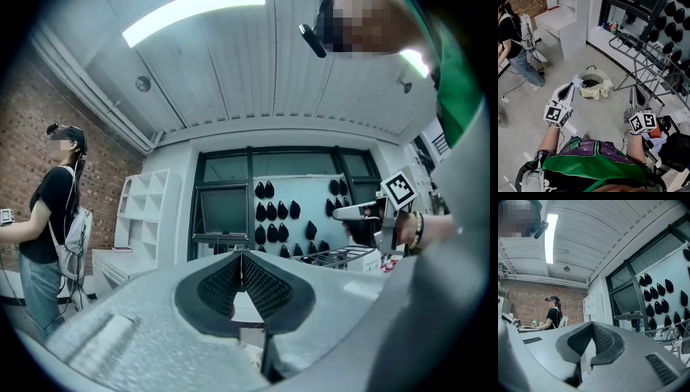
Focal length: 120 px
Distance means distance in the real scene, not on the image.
Measured point to point, the spot at pixel (257,248) and the spot at pixel (292,191) are 1.00 m apart.
The distance from the camera to the spot at pixel (257,248) is 1.52 m.
The range from the camera to the spot at pixel (323,160) is 1.89 m.
The camera's distance to the spot at pixel (293,196) comes out to 1.70 m.
Looking through the camera, the spot at pixel (339,187) is about 1.59 m away.
